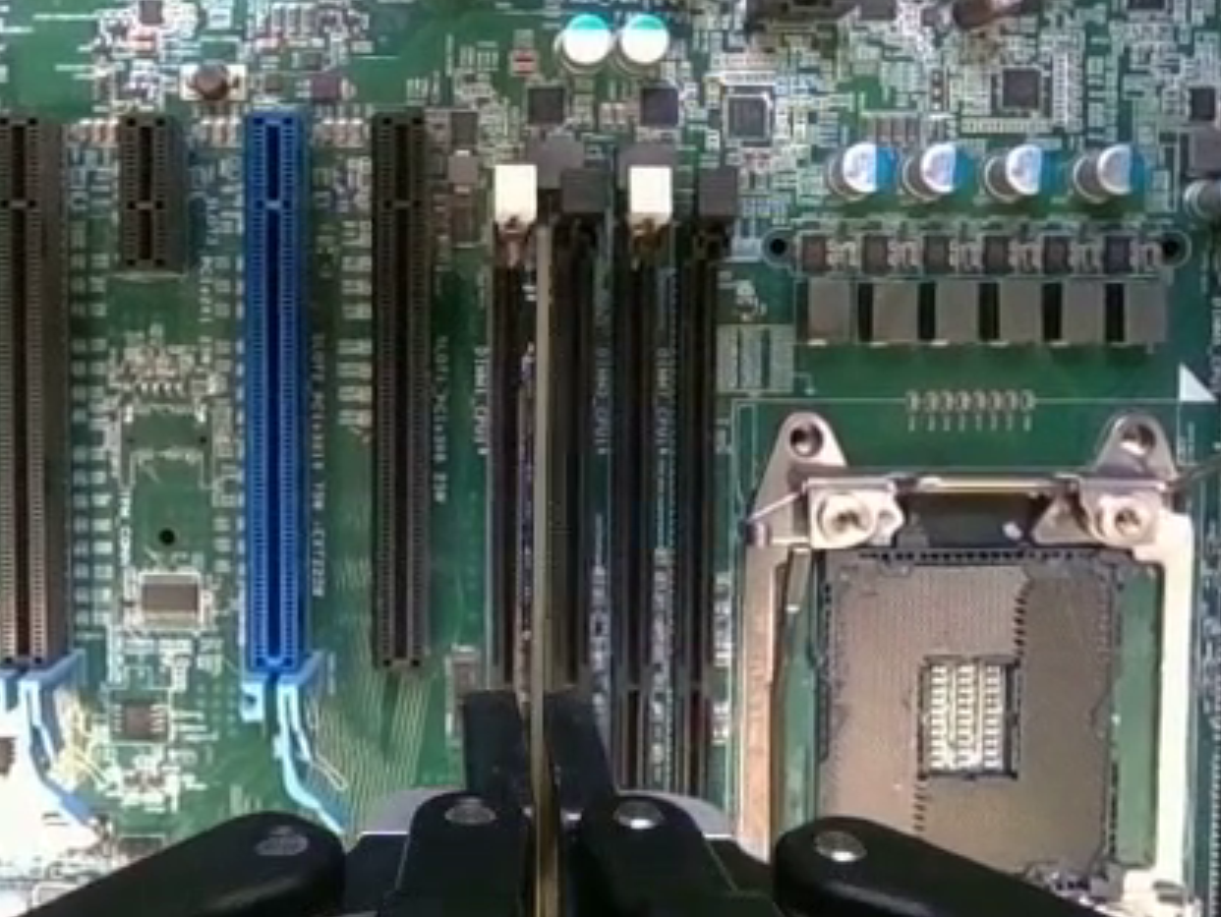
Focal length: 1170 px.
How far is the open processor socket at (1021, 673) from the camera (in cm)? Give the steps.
Actual span ≈ 7.7 cm
Opposite edges: (741, 673), (1192, 673)
Span in the image = 1192 - 741 = 451 px
Distance from the camera = focal length * actual span / span in the image = 1170 * 7.7 / 451 = 20.0 cm
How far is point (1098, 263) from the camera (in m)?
0.194
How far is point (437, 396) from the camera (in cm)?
19.6
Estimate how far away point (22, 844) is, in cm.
19.9
